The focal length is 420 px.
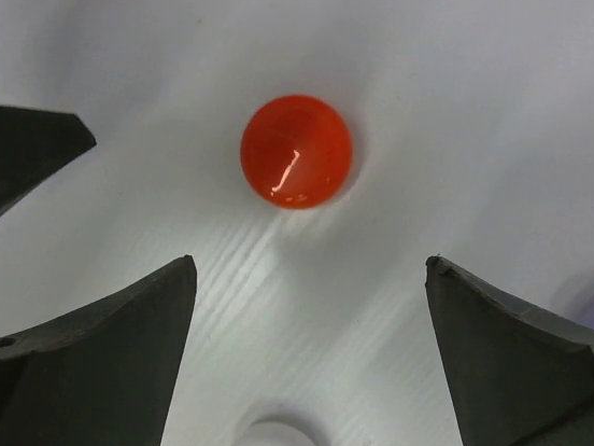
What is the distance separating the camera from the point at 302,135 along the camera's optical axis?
173 mm

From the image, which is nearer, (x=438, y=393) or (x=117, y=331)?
(x=117, y=331)

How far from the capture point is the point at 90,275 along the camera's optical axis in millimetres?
224

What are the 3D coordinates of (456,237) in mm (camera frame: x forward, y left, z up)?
(179, -69, -6)

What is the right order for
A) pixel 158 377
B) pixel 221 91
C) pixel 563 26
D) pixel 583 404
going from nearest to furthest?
pixel 583 404 < pixel 158 377 < pixel 563 26 < pixel 221 91

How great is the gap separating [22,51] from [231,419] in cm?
21.9

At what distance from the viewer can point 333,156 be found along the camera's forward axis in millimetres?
172

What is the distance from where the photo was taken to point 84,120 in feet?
0.716

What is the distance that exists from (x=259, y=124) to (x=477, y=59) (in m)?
0.096

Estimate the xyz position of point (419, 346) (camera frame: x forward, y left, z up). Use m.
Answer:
(0.186, -0.055, -0.055)

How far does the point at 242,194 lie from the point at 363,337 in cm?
8.7

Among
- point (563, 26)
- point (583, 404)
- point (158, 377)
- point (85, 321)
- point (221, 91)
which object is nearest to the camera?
point (583, 404)

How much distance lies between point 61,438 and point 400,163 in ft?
0.501

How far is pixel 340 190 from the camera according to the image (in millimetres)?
190

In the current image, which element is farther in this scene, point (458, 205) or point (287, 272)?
point (287, 272)

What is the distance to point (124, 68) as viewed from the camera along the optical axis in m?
0.211

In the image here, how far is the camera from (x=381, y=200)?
18.6 cm

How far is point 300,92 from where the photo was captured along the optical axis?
19.1 centimetres

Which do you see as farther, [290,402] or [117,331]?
[290,402]

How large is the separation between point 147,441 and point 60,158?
10.4cm

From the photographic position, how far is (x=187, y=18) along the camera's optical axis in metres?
0.201

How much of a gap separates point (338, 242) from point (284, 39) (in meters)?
0.096

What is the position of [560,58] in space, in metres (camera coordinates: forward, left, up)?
(0.165, -0.108, 0.067)
